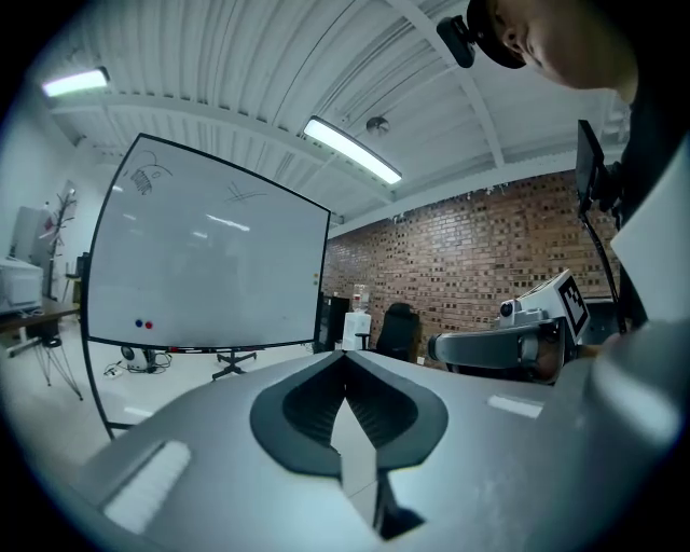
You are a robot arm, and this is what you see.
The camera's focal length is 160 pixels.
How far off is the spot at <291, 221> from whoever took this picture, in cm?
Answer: About 90.1 centimetres from the camera.
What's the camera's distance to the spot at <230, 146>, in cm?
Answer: I'd say 162.7 centimetres.
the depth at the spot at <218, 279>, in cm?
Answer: That's 62.6 centimetres.
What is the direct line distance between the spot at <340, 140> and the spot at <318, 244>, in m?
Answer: I get 1.054 metres.
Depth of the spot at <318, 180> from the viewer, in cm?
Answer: Its depth is about 251.1 centimetres.
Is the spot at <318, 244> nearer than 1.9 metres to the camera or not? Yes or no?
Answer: Yes
